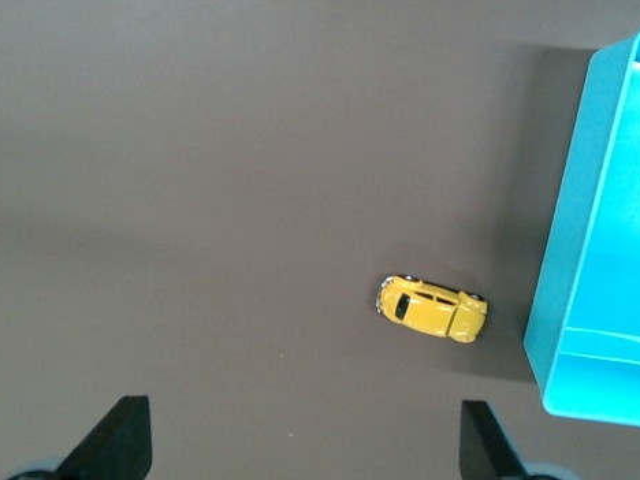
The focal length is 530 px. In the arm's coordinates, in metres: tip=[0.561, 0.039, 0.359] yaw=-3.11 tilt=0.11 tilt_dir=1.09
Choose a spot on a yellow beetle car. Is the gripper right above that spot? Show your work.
Yellow beetle car: pixel (434, 309)
Going straight down, the gripper lands at: (351, 200)
Gap right in the picture ~ 0.080 m
Gap up in the picture ~ -0.103 m
Picture right, in the arm's axes = (cos(yaw), sin(yaw)) = (cos(-3.11), sin(-3.11)) = (-1.000, -0.032)
Picture up, in the arm's axes = (-sin(yaw), cos(yaw)) = (0.032, -1.000)
Move = gap right * picture right + gap up * picture up = 0.080 * (-1.000, -0.032) + (-0.103) * (0.032, -1.000) = (-0.083, 0.100) m
Goal = tip + move = (0.561, 0.039) + (-0.083, 0.100) = (0.478, 0.139) m
Length of the move = sqrt((-0.083)**2 + 0.100**2) = 0.130 m
Lined up (within 0.02 m)? 0.130 >= 0.02, so no
